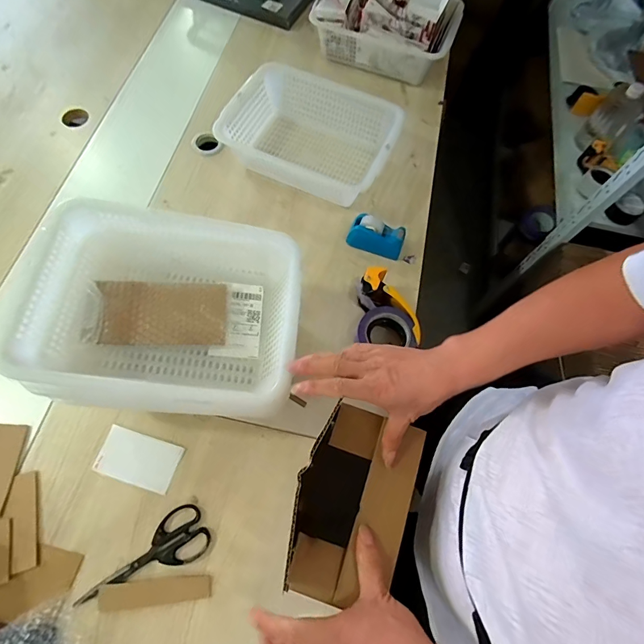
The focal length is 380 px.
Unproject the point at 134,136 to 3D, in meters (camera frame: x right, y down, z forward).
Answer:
(-0.480, -0.476, 0.966)

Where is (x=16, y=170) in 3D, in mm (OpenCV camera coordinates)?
(-710, -351, 877)

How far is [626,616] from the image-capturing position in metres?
0.197

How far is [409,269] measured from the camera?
0.793 m

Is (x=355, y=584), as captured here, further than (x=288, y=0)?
No

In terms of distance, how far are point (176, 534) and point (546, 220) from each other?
146.1 centimetres

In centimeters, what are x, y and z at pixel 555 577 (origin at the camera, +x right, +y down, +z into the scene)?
(15.4, 16.8, 24.9)

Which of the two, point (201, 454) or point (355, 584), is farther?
point (201, 454)

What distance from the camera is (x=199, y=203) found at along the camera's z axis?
832 mm

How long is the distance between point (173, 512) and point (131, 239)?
432 mm

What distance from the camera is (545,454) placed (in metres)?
0.300

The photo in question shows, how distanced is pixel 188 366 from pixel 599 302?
0.522 meters

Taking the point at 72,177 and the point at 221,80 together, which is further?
the point at 221,80

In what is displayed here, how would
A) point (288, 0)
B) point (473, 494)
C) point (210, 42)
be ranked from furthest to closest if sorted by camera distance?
point (288, 0) > point (210, 42) > point (473, 494)

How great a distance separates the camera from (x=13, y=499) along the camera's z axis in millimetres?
599

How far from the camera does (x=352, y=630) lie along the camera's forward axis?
0.359 metres

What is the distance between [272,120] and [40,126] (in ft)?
1.882

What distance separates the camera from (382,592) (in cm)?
38.5

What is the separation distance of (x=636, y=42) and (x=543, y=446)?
1.741 metres

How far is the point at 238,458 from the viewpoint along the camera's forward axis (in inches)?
25.06

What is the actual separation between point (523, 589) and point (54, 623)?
63.6 centimetres

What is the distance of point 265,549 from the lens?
587 mm

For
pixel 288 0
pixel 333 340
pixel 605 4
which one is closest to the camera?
pixel 333 340
